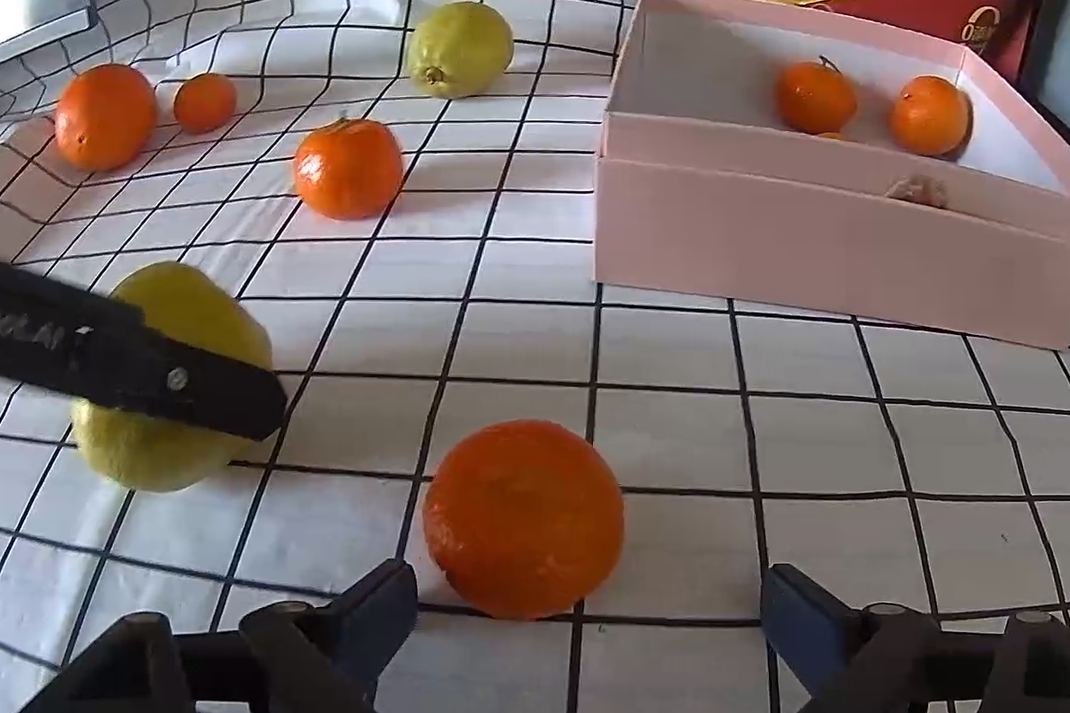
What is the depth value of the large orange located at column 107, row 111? 291 millimeters
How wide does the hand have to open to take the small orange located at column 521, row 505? 43 millimeters
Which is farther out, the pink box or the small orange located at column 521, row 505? The pink box
